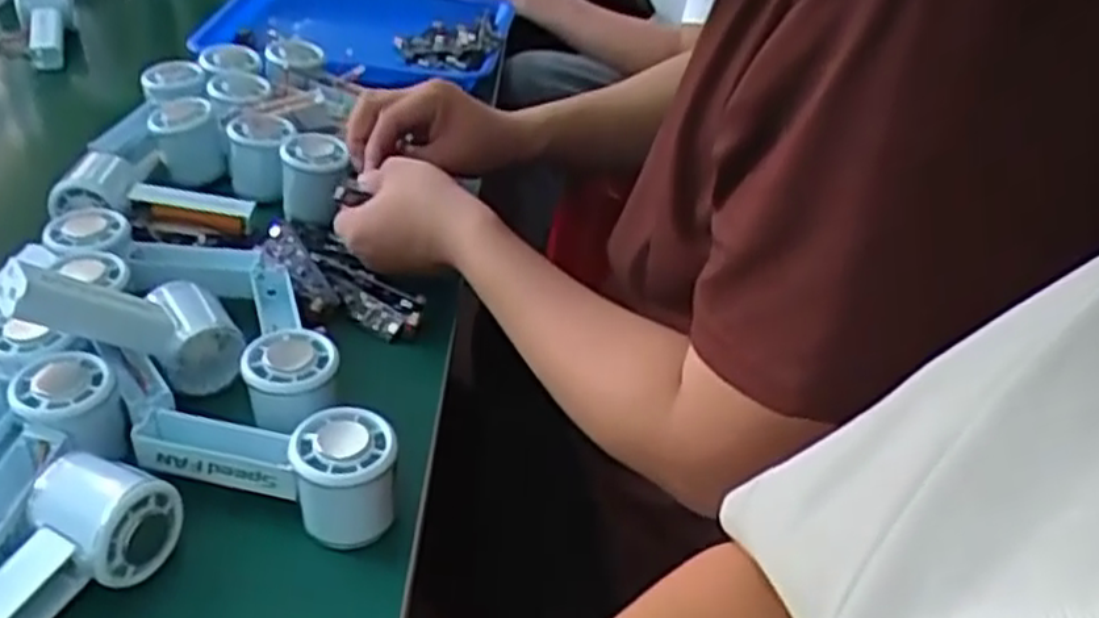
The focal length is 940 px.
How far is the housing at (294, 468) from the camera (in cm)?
53.5
